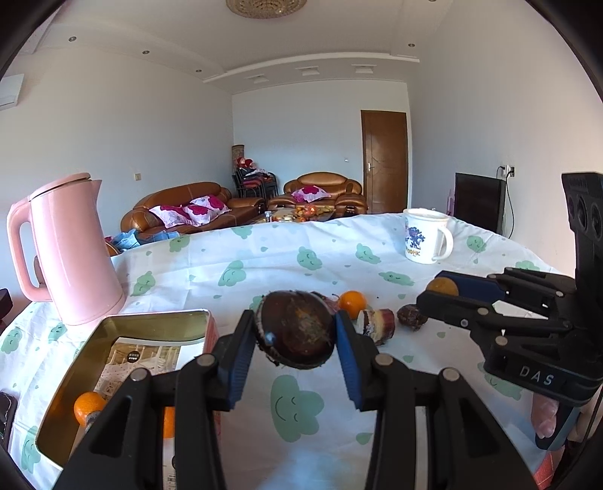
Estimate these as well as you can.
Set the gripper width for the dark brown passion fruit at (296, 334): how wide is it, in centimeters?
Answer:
3.7
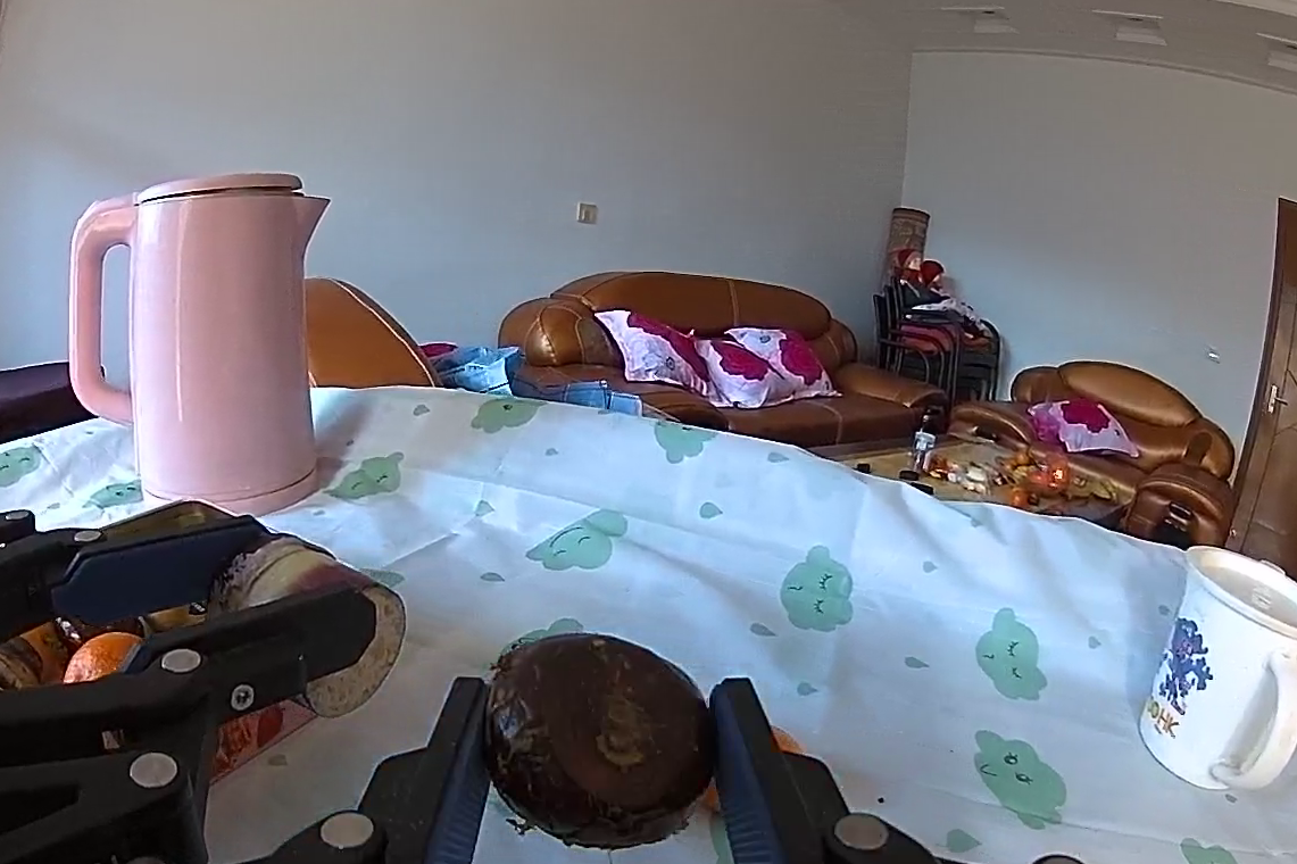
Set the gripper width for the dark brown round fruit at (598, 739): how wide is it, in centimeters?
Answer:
3.6
